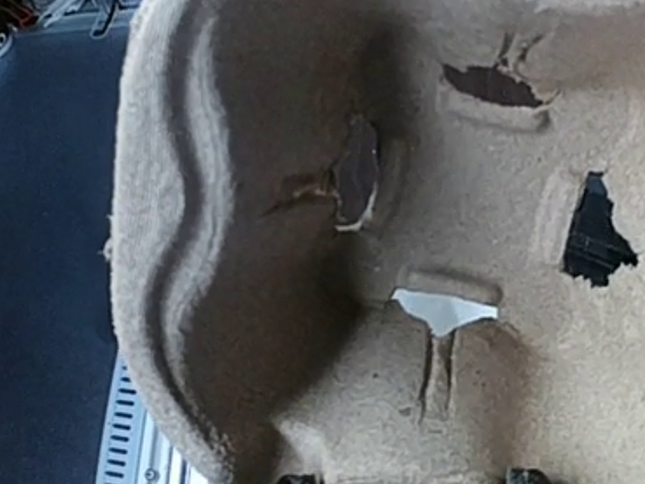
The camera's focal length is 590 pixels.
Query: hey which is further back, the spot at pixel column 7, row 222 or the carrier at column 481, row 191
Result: the spot at pixel column 7, row 222
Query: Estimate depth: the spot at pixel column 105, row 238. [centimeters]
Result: 60.0 centimeters
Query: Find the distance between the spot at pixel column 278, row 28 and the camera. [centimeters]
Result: 6.7 centimeters
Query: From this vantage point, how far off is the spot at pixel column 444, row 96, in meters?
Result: 0.088 meters
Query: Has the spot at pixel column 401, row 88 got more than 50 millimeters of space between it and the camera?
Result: yep
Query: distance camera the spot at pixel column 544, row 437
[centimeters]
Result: 9.3 centimeters
